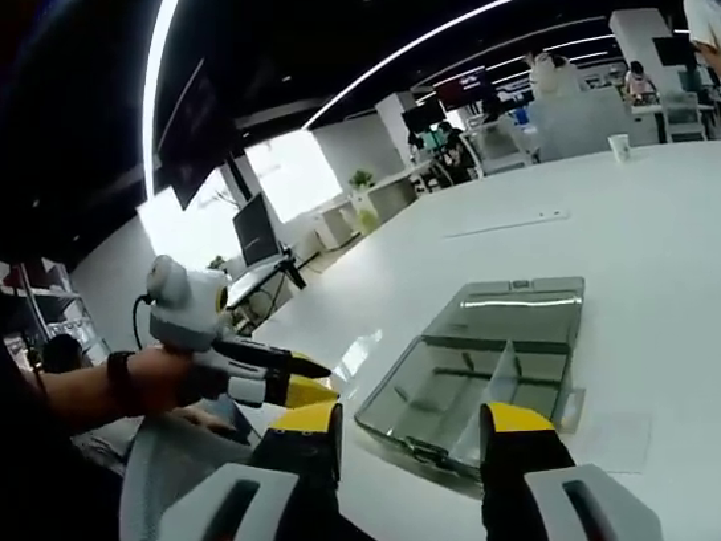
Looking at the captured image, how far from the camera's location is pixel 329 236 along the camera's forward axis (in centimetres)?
486.0

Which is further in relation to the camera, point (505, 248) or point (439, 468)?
point (505, 248)

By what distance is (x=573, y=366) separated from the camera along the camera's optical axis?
188 mm

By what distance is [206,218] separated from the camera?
4.006 meters

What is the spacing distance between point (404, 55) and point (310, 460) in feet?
17.799

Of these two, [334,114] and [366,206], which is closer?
[366,206]

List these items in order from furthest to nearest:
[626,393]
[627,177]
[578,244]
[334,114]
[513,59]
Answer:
[334,114] → [513,59] → [627,177] → [578,244] → [626,393]

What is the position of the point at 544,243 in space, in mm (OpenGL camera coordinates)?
(307, 49, -396)

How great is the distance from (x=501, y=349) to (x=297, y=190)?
17.473ft

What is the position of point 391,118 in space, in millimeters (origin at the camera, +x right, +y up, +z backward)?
(598, 3423, -5606)

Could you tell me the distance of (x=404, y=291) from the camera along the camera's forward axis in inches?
20.13

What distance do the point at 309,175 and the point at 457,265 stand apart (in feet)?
17.211

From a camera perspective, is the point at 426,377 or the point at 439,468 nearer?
the point at 439,468

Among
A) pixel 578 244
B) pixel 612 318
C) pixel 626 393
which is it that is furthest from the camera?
pixel 578 244

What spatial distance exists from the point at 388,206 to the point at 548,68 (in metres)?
3.084

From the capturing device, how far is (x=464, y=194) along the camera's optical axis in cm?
97.0

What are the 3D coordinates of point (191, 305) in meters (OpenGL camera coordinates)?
(-0.144, -0.028, -0.203)

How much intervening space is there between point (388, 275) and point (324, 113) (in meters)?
5.605

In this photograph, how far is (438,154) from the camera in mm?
4072

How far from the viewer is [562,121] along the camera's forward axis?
0.832 metres

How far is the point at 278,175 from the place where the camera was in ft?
16.229

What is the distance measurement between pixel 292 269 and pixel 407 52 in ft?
15.560

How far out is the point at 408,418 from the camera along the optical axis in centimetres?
24.9
